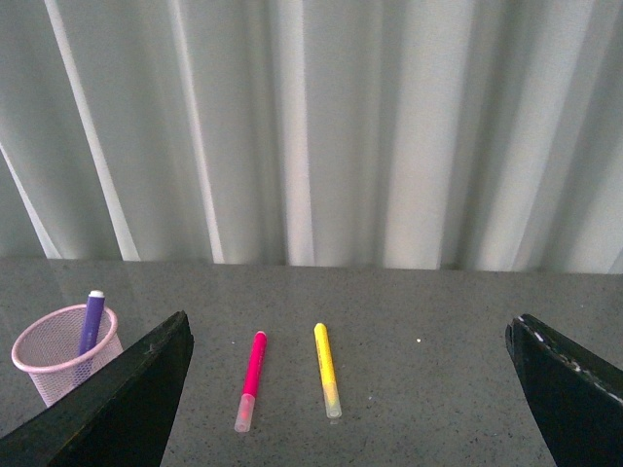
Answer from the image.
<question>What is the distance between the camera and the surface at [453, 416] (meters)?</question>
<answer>0.394 meters</answer>
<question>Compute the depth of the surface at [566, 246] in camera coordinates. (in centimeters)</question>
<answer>63.3 centimeters</answer>
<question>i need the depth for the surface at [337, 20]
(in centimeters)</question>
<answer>47.5 centimeters</answer>
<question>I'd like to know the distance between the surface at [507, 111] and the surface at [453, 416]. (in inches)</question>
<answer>15.9 inches</answer>
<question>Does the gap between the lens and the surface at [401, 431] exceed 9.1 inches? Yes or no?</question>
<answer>yes</answer>
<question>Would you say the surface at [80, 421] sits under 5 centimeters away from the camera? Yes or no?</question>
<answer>no</answer>
